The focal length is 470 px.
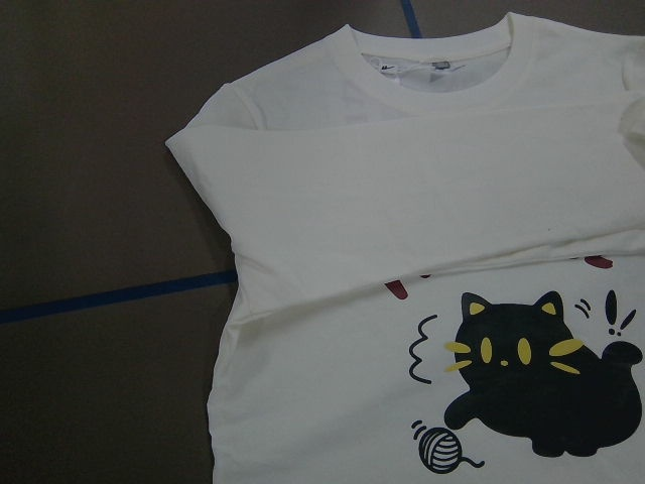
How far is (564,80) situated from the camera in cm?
45.0

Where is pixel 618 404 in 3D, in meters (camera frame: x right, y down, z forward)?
(0.224, 0.122, 0.354)

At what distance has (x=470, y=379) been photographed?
35.4 centimetres

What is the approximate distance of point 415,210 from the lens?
1.299 ft

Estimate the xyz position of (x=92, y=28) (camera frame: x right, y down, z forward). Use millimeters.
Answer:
(-216, -202, 437)

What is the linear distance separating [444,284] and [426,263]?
22 millimetres

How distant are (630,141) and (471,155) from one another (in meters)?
0.155

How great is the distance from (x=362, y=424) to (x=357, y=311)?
0.082 meters

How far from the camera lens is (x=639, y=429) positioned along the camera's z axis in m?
0.350

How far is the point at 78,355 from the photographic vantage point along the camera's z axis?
13.61 inches

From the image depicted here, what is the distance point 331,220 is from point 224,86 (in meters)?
0.161

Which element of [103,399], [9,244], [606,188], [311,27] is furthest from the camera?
[311,27]

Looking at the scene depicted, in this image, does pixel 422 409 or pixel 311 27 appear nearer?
pixel 422 409

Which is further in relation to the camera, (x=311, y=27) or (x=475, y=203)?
(x=311, y=27)

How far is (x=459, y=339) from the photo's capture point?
36.2cm

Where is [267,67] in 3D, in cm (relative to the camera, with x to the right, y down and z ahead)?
(-5.1, -16.5, 43.6)

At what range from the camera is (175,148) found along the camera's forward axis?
0.403m

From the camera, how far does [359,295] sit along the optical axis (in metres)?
0.370

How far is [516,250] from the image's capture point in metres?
0.389

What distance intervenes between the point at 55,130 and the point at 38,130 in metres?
0.014

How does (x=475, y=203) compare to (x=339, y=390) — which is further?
(x=475, y=203)

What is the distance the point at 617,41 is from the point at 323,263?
0.381 m

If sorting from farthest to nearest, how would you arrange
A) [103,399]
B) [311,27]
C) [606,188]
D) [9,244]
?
[311,27], [606,188], [9,244], [103,399]
